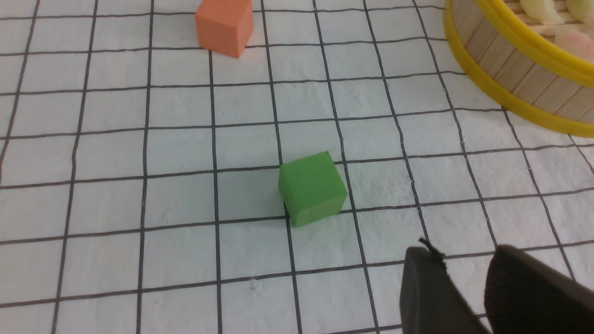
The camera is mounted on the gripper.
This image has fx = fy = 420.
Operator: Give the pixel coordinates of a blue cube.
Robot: Not in this picture
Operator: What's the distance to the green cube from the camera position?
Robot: 270 millimeters
